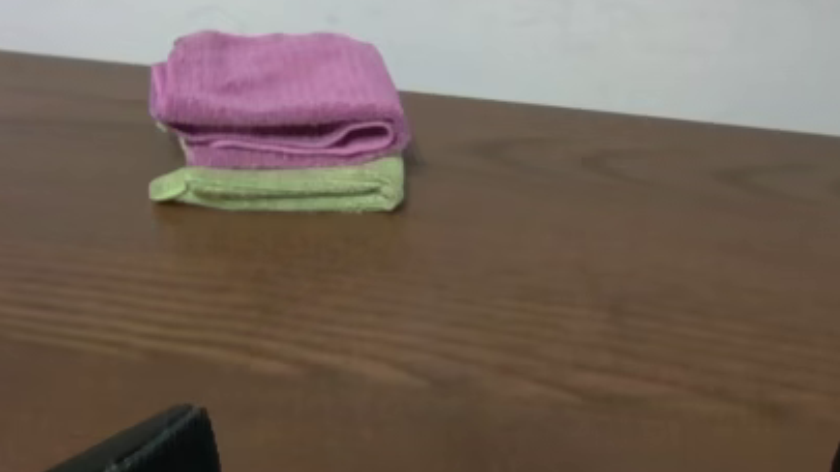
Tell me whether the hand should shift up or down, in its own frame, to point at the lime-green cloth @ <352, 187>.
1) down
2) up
1) down

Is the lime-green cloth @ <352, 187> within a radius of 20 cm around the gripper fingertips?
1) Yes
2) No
2) No

